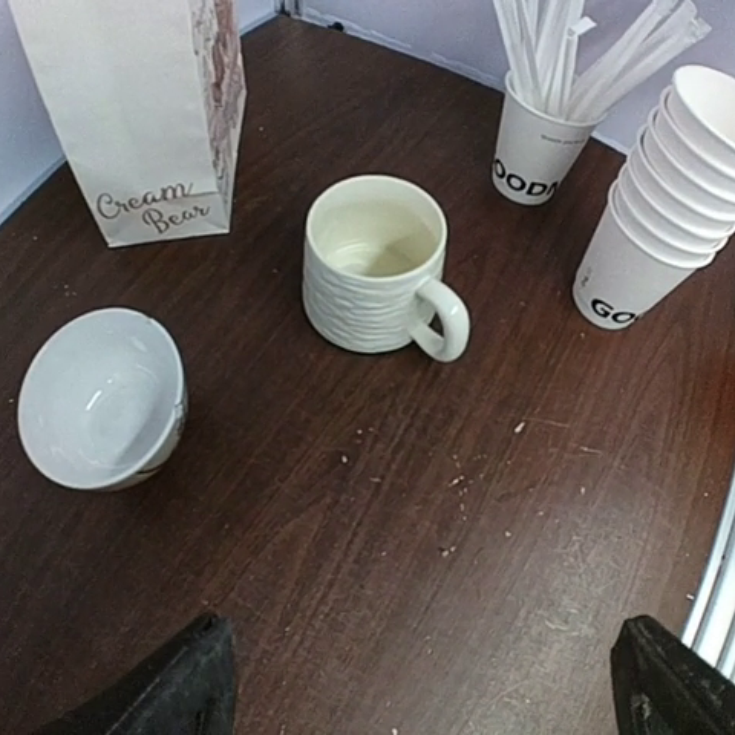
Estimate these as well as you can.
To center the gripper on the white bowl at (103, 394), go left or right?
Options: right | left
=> left
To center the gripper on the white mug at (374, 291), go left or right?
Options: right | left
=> left
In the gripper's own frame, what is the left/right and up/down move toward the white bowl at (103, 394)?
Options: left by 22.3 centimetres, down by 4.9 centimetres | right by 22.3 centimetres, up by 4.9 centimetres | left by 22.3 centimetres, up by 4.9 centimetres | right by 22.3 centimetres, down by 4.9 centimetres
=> left by 22.3 centimetres, down by 4.9 centimetres
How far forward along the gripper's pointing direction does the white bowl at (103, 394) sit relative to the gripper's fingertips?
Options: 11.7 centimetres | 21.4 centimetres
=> 21.4 centimetres
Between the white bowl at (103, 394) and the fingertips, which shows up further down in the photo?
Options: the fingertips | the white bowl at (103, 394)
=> the fingertips
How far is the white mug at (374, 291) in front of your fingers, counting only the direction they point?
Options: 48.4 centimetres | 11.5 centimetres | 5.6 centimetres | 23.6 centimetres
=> 23.6 centimetres
